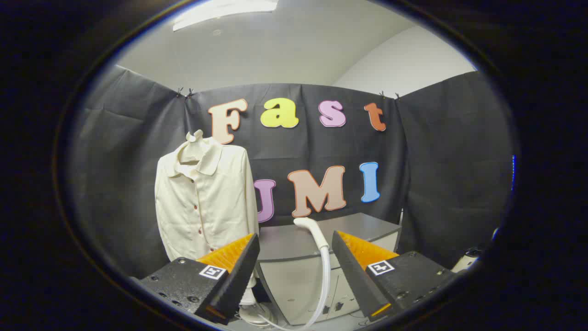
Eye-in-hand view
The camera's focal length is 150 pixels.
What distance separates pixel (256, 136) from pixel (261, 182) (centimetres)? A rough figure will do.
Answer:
31 cm.
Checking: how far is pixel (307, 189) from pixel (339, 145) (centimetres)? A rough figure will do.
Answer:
37 cm.
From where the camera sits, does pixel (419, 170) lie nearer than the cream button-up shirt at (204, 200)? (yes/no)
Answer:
No.
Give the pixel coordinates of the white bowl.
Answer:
I can't spot any white bowl.
